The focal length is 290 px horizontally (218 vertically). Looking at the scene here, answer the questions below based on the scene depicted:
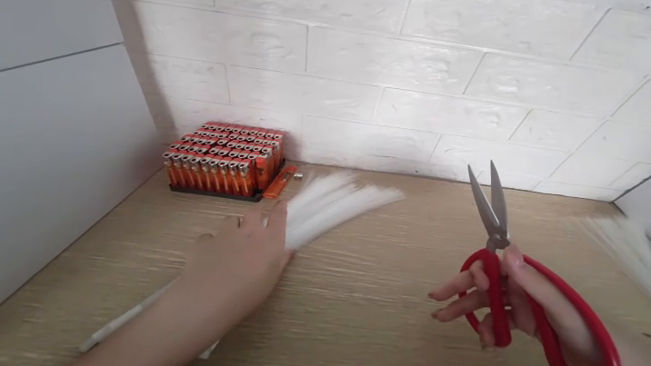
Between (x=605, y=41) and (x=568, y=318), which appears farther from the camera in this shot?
(x=605, y=41)

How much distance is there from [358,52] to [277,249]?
0.924ft

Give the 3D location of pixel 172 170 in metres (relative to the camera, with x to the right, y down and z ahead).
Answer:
(-0.187, -0.026, 0.393)

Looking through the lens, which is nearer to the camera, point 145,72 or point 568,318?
point 568,318

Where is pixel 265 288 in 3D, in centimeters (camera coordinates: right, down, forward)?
(-4.2, 10.2, 25.4)

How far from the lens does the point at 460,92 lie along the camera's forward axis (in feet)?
1.06

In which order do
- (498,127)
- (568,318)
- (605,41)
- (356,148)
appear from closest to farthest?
(568,318) → (605,41) → (498,127) → (356,148)

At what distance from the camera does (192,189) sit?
419mm

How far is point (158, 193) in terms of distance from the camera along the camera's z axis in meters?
0.42

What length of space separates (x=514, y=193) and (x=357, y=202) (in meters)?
0.28

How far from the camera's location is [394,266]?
1.133 ft

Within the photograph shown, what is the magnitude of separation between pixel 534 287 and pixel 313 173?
32.5cm

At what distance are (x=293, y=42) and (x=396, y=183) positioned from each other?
0.30 metres

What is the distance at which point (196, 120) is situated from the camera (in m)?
0.45

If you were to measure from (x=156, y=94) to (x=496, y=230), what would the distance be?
47.4 centimetres

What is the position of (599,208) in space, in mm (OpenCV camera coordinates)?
(438, 60, 421)

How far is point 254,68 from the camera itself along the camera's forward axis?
344 mm

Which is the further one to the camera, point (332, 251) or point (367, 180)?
point (367, 180)

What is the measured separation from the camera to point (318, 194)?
403 millimetres

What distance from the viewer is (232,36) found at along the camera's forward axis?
0.31m

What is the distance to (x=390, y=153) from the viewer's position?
438 millimetres

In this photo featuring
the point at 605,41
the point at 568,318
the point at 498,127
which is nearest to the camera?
the point at 568,318

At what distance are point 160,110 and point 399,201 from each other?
393 mm
